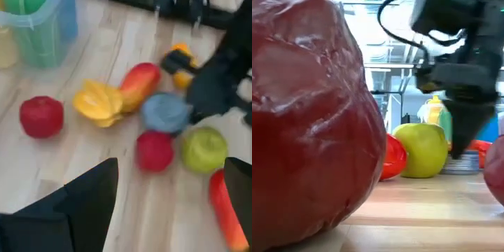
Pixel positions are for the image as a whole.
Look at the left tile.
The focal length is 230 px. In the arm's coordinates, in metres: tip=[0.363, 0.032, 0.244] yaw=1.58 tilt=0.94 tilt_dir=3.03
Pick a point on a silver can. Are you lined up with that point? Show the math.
Silver can: pixel (166, 113)
Where the gripper would land, going straight down: (132, 239)
Gap right in the image ≈ 0.040 m
Gap up in the image ≈ 0.175 m
Image right, in the arm's axes = (cos(yaw), sin(yaw)) = (cos(1.58), sin(1.58)) = (-0.009, 1.000)
Image up, in the arm's axes = (-sin(yaw), cos(yaw)) = (-1.000, -0.009)
Move = gap right * image right + gap up * image up = 0.040 * (-0.009, 1.000) + 0.175 * (-1.000, -0.009) = (-0.175, 0.038) m
Goal = tip + move = (0.363, 0.032) + (-0.175, 0.038) = (0.188, 0.070) m
Length of the move = sqrt((-0.175)^2 + 0.038^2) = 0.179 m
Lined up (within 0.02 m)? 0.179 >= 0.02, so no
